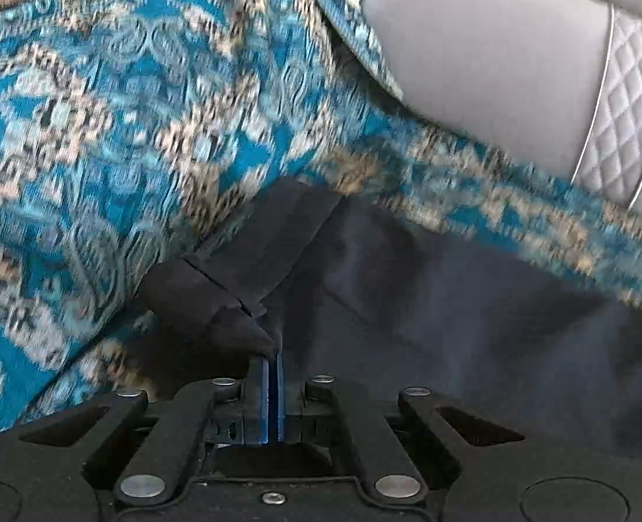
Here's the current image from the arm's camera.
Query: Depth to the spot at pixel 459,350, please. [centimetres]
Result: roughly 21.8cm
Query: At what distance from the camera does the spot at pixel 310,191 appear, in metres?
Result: roughly 0.263m
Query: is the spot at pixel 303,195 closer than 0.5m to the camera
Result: yes
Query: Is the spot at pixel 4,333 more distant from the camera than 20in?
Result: no
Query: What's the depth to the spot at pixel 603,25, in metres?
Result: roughly 0.362m
